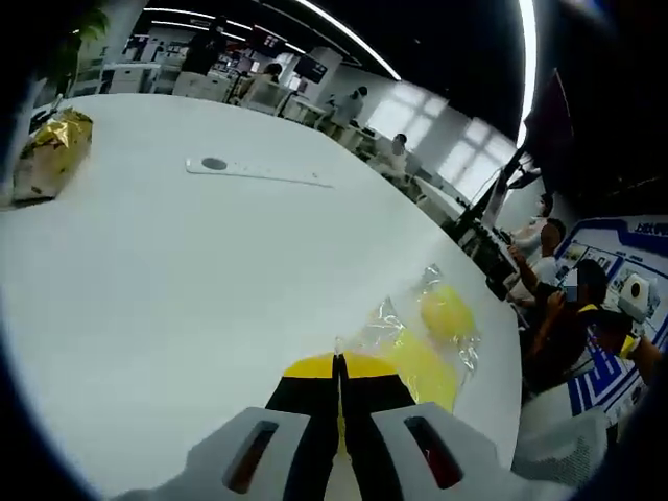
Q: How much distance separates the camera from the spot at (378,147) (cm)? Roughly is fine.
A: 454 centimetres
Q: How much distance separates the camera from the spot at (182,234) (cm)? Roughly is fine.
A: 16 centimetres
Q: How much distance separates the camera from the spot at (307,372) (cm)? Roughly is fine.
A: 8 centimetres
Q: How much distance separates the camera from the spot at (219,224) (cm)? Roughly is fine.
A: 20 centimetres
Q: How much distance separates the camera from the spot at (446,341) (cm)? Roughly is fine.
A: 24 centimetres
